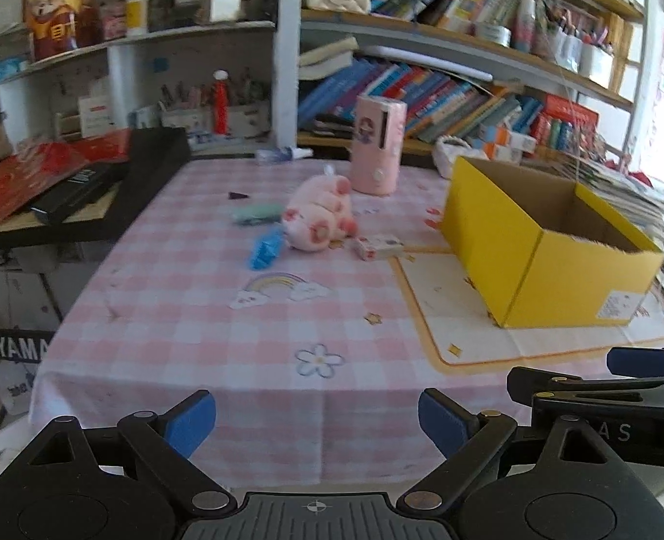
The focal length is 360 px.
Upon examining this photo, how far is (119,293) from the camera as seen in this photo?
0.35 meters

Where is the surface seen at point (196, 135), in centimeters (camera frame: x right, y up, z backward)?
(-32.7, 33.6, -80.7)

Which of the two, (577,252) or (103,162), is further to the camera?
(103,162)

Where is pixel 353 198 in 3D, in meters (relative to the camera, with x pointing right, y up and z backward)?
(0.036, 0.119, -0.598)

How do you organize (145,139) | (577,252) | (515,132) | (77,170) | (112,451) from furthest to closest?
(515,132) → (145,139) → (77,170) → (577,252) → (112,451)

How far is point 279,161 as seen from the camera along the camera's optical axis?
724mm

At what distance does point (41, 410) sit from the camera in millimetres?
263

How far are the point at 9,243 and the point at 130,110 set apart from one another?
0.48 meters

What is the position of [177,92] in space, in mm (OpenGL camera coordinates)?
(-407, 490, -835)

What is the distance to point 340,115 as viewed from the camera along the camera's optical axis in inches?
31.59

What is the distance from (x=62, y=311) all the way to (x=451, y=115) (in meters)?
1.35

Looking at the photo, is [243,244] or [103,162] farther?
[103,162]

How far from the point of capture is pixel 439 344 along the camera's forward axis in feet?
1.08

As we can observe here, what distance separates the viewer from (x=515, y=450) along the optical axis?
0.08m

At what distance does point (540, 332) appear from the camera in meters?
0.35

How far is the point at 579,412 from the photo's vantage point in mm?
91

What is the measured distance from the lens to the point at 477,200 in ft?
1.35

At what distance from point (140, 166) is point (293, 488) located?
59.4 centimetres

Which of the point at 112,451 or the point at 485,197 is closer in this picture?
the point at 112,451

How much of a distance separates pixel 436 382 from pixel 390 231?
0.27m

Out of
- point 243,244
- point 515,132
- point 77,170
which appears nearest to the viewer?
point 243,244

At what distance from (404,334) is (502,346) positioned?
0.343ft

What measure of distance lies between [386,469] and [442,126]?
78.0cm
